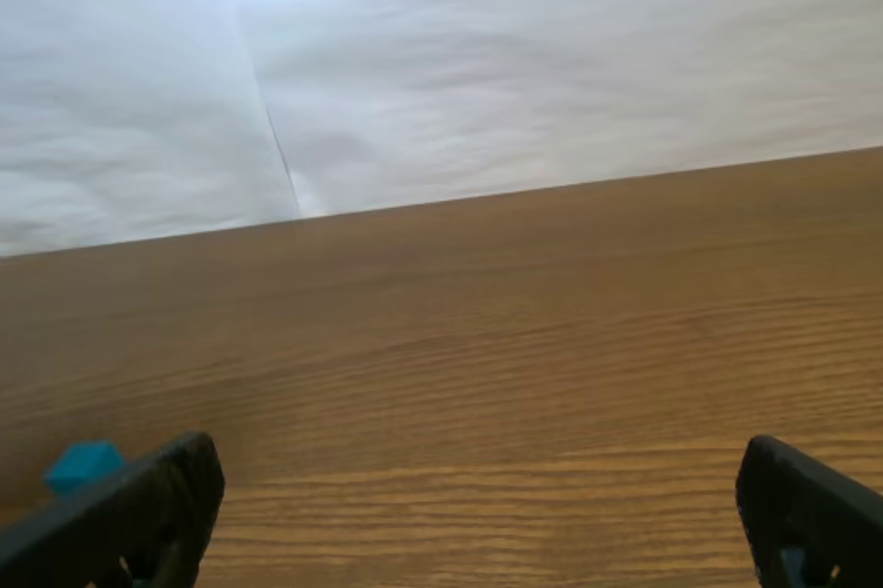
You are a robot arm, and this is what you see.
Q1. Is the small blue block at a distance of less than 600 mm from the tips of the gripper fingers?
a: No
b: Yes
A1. b: Yes

